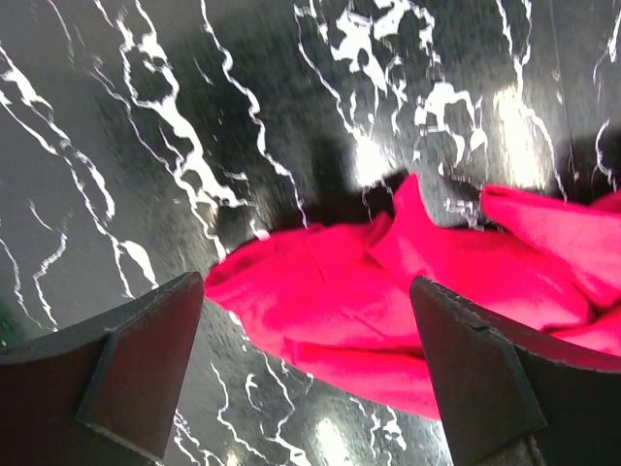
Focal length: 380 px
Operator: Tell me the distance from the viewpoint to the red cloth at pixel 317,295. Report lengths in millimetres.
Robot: 178 mm
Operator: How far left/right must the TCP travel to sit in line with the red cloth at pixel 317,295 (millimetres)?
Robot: Right 5 mm
